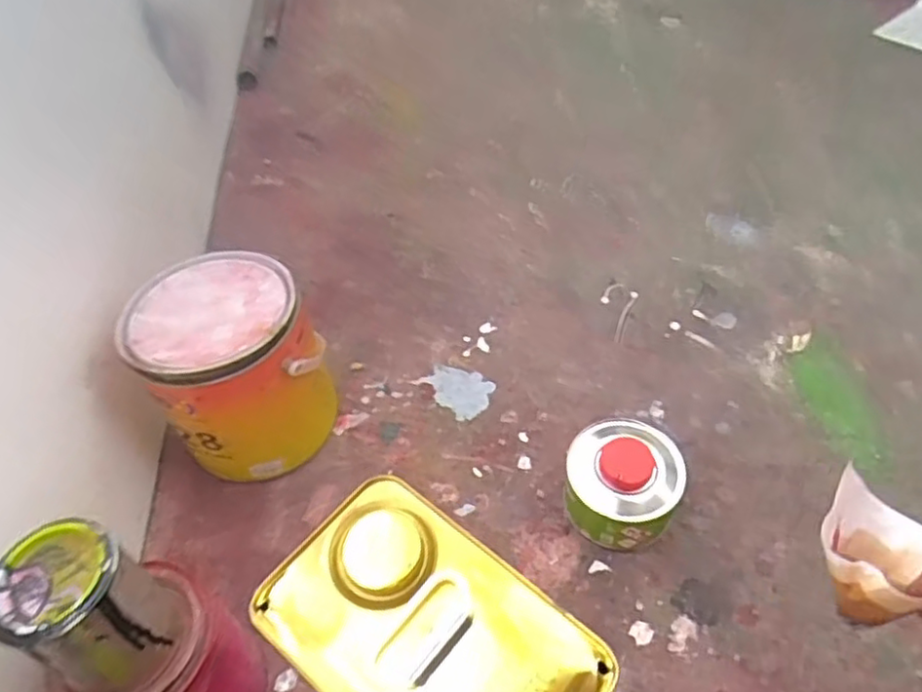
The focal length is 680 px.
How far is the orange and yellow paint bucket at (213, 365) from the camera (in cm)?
66.3
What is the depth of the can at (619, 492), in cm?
60.9
